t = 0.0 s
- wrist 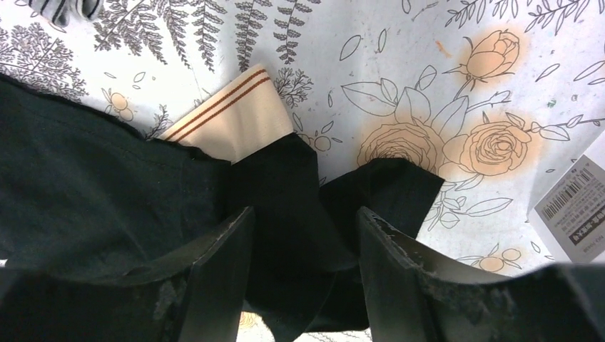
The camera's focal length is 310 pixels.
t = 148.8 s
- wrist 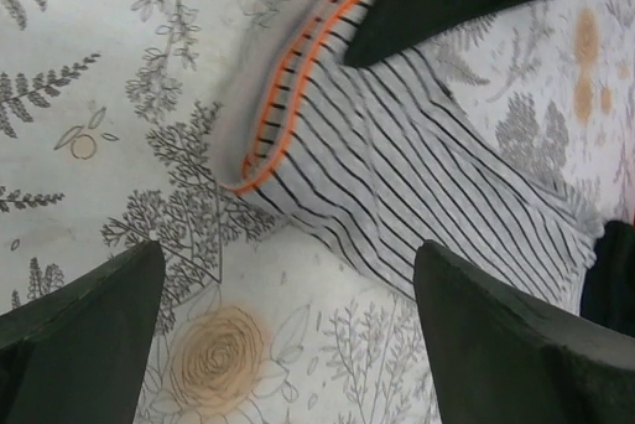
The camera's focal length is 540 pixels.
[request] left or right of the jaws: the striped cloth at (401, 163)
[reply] right
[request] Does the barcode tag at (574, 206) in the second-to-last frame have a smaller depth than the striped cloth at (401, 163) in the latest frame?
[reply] Yes
